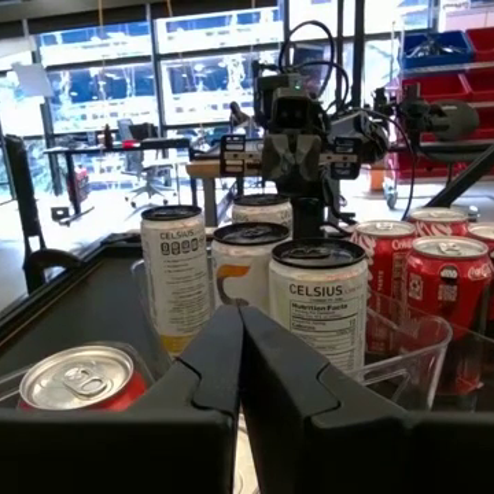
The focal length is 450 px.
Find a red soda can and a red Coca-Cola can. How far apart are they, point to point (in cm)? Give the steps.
Red soda can: at (85, 378), depth ≈ 24.3 cm
Red Coca-Cola can: at (442, 221), depth ≈ 42.8 cm
Offset across the image ≈ 31.4 cm
Depth offset = 42.8 - 24.3 = 18.5 cm
Total distance = √(offset across the image² + depth offset²) = √(31.4² + 18.5²) = 36.4 cm
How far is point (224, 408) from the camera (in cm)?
6.0
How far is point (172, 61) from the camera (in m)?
4.153
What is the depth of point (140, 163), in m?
3.966
